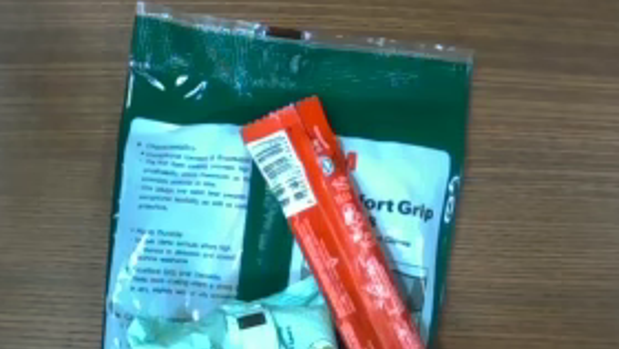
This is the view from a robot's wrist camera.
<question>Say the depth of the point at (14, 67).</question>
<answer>I'd estimate 0.294 m.</answer>
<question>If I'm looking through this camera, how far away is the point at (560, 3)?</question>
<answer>I'd estimate 0.324 m.</answer>
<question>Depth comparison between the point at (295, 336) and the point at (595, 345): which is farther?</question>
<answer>the point at (595, 345)</answer>
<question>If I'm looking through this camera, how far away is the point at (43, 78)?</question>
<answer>Maybe 0.295 m.</answer>
